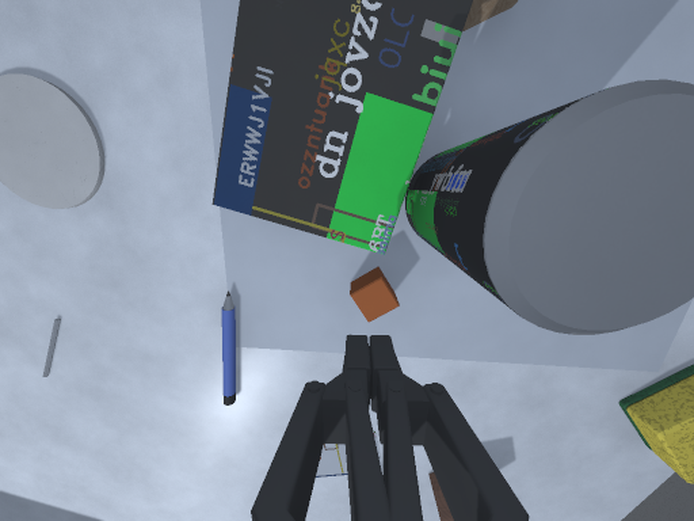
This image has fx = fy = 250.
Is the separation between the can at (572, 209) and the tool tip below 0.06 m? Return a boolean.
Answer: False
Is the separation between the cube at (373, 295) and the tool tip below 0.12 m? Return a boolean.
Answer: True
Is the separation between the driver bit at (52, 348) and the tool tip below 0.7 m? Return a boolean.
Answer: True
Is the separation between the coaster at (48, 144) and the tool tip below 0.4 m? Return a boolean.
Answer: True
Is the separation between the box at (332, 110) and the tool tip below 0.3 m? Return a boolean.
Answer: True
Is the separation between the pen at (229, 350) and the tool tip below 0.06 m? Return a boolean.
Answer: False
